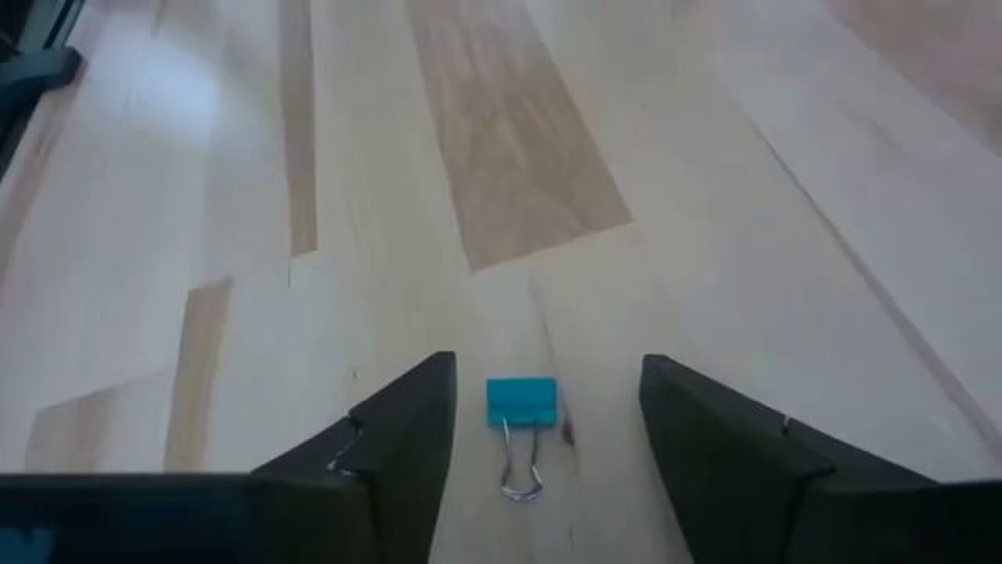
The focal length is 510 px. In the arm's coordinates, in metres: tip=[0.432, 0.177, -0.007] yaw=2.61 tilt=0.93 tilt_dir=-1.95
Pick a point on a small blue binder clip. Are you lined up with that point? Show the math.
Small blue binder clip: at (520, 403)
Going straight down, the gripper lands at: (554, 380)
Offset right in the image ≈ -0.008 m
Offset up in the image ≈ -0.005 m
Image right, in the arm's axes = (cos(yaw), sin(yaw)) = (cos(2.61), sin(2.61)) = (-0.862, 0.507)
Image up, in the arm's axes = (-sin(yaw), cos(yaw)) = (-0.507, -0.862)
Move = offset right * image right + offset up * image up = -0.008 * (-0.862, 0.507) + (-0.005) * (-0.507, -0.862) = (0.009, 0.000) m
Goal = tip + move = (0.432, 0.177) + (0.009, 0.000) = (0.441, 0.177) m
Length of the move = sqrt(0.009^2 + 0.000^2) = 0.009 m
Lined up (within 0.02 m)? 0.009 < 0.02, so yes
